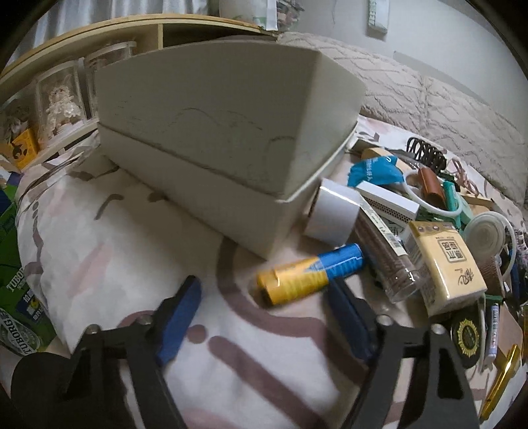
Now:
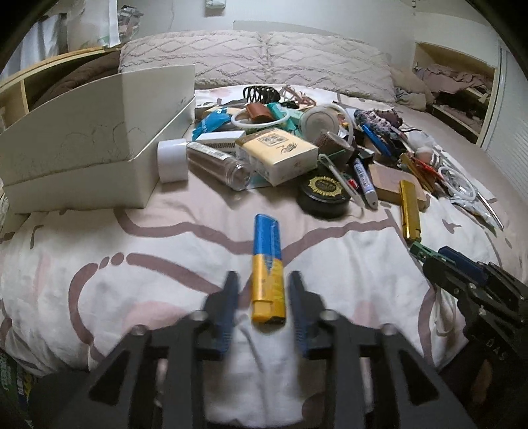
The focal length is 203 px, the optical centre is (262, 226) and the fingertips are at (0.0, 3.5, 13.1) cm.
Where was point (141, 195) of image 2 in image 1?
[273, 246]
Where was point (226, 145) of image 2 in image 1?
[387, 210]
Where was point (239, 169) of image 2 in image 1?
[411, 284]
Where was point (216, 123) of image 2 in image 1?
[385, 177]
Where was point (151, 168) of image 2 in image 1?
[297, 210]
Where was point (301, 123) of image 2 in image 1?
[468, 225]
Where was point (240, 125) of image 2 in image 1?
[413, 195]
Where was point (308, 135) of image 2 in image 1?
[469, 243]
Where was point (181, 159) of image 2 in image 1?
[345, 223]
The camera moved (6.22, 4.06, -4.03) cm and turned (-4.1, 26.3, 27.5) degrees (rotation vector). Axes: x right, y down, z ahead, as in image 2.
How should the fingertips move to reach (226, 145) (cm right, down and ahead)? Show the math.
Same point in image 1: (387, 210)
Lens distortion: too large to triangulate
Depth by eye ≈ 22.1 cm
Right of the camera ≈ -4.2 cm
Down from the camera ≈ -9.5 cm
Offset = (right, down, depth) − fingertips = (-4.2, -9.5, 22.1) − (0.0, 3.5, 13.1) = (-4.2, -13.0, 9.0) cm
Between the fingers? no
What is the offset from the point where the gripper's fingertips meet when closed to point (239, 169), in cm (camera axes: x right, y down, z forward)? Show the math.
Same point in image 1: (411, 284)
Lens distortion: too large to triangulate
Depth by eye ≈ 16.6 cm
Right of the camera = (x − centre x) × depth ÷ focal length = (239 − 262) × 16.6 ÷ 203 = -1.9 cm
Down from the camera = (y − centre y) × depth ÷ focal length = (169 − 226) × 16.6 ÷ 203 = -4.7 cm
Offset = (right, down, depth) − fingertips = (-1.9, -4.7, 16.6) − (0.0, 3.5, 13.1) = (-1.9, -8.2, 3.5) cm
Between the fingers? no
